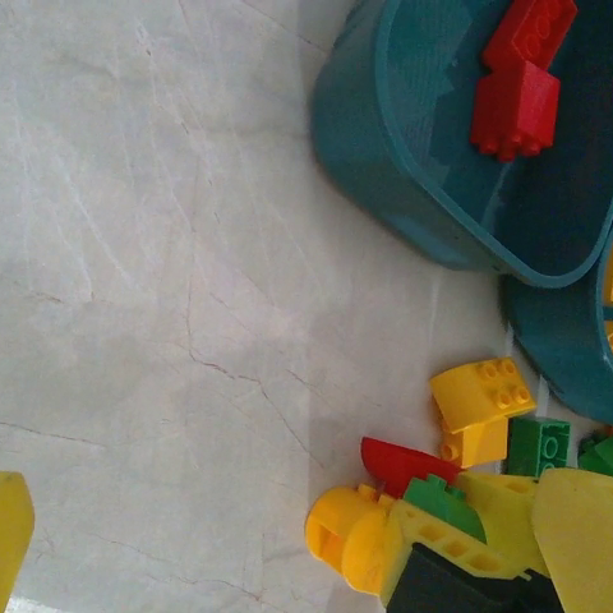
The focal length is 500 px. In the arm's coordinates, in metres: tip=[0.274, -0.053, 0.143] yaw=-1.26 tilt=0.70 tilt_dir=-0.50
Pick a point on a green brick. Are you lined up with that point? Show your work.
Green brick: at (538, 439)
Going straight down, the gripper lands at: (114, 397)
Gap right in the image ≈ 0.241 m
Gap up in the image ≈ -0.044 m
Image right, in the arm's axes = (cos(yaw), sin(yaw)) = (cos(-1.26), sin(-1.26)) = (0.306, -0.952)
Image up, in the arm's axes = (-sin(yaw), cos(yaw)) = (0.952, 0.306)
Move = gap right * image right + gap up * image up = 0.241 * (0.306, -0.952) + (-0.044) * (0.952, 0.306) = (0.032, -0.243) m
Goal = tip + move = (0.274, -0.053) + (0.032, -0.243) = (0.306, -0.296) m
Length of the move = sqrt(0.032^2 + (-0.243)^2) = 0.245 m
Lined up (within 0.02 m)? 0.245 >= 0.02, so no
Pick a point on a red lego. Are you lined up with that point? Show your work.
Red lego: at (516, 98)
Going straight down, the gripper lands at: (114, 397)
Gap right in the image ≈ 0.203 m
Gap up in the image ≈ 0.149 m
Image right, in the arm's axes = (cos(yaw), sin(yaw)) = (cos(-1.26), sin(-1.26)) = (0.306, -0.952)
Image up, in the arm's axes = (-sin(yaw), cos(yaw)) = (0.952, 0.306)
Move = gap right * image right + gap up * image up = 0.203 * (0.306, -0.952) + 0.149 * (0.952, 0.306) = (0.204, -0.148) m
Goal = tip + move = (0.274, -0.053) + (0.204, -0.148) = (0.478, -0.201) m
Length of the move = sqrt(0.204^2 + (-0.148)^2) = 0.252 m
Lined up (within 0.02 m)? 0.252 >= 0.02, so no
